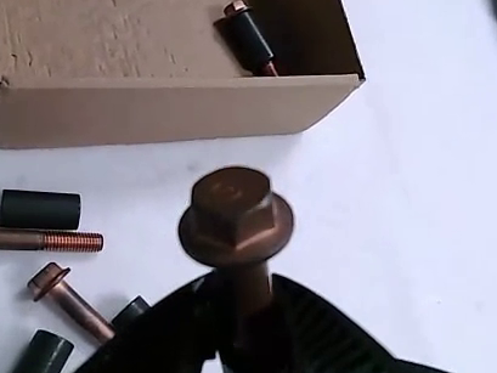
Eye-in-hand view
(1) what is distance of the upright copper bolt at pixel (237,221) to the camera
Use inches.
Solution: 4.2 inches.
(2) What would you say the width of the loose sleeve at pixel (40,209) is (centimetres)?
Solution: 1.7 centimetres.
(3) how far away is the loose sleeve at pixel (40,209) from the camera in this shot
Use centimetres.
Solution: 25.4 centimetres.
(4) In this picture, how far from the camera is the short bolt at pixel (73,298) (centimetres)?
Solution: 25.2 centimetres.
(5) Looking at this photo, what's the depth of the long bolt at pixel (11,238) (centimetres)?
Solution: 24.8 centimetres.
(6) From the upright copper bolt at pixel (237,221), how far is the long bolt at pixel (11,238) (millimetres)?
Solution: 181 millimetres.
